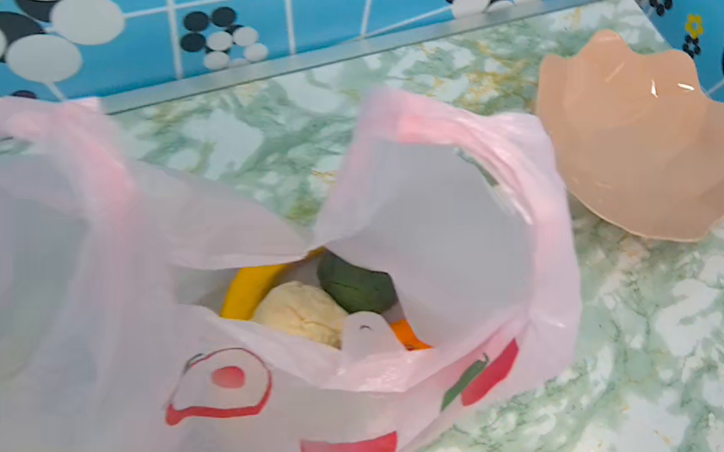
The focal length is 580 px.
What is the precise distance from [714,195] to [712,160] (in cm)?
4.6

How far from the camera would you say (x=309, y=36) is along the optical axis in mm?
673

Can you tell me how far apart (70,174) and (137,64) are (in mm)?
469

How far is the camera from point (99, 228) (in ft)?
0.697

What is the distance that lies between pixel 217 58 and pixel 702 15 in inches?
24.15

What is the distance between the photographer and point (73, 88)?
633 millimetres

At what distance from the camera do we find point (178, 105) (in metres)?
0.624

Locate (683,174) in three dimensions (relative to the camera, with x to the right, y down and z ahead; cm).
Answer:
(35.7, -5.2, 58.0)

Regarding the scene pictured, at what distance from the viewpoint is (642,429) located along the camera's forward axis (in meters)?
0.491

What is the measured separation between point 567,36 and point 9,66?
1.930 feet

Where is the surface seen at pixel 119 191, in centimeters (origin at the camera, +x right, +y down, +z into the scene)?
(-7.5, -1.2, 20.8)

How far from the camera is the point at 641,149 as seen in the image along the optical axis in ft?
2.002

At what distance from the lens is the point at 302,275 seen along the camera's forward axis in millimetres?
516

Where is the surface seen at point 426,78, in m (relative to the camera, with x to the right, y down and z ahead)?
(0.078, -0.160, 0.651)

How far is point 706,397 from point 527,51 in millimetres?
409

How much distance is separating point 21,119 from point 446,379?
210 mm

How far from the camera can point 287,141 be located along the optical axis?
0.609 metres

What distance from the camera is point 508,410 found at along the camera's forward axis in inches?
19.64
